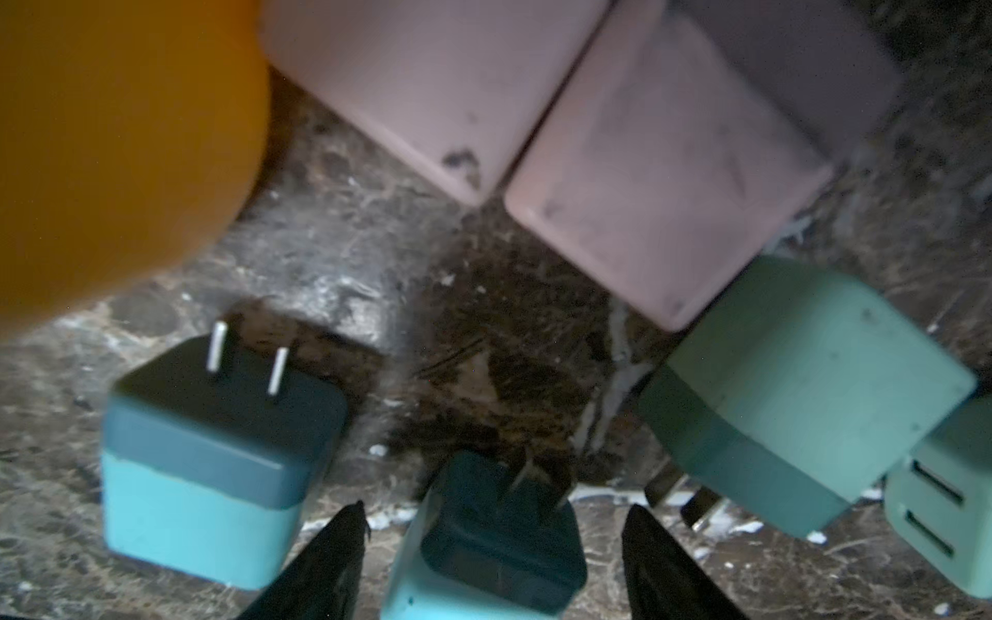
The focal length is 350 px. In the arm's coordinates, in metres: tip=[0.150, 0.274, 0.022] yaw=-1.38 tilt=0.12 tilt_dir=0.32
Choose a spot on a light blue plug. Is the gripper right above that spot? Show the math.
Light blue plug: pixel (484, 548)
Going straight down, the gripper lands at: (493, 512)
Gap right in the picture ~ -0.002 m
Gap up in the picture ~ 0.004 m
Picture right, in the arm's axes = (cos(yaw), sin(yaw)) = (cos(-1.38), sin(-1.38)) = (0.190, -0.982)
Picture up, in the arm's axes = (-sin(yaw), cos(yaw)) = (0.982, 0.190)
Move = gap right * picture right + gap up * picture up = -0.002 * (0.190, -0.982) + 0.004 * (0.982, 0.190) = (0.004, 0.003) m
Goal = tip + move = (0.150, 0.274) + (0.004, 0.003) = (0.154, 0.277) m
Length of the move = sqrt(0.004**2 + 0.003**2) = 0.005 m
Lined up (within 0.02 m)? 0.005 < 0.02, so yes
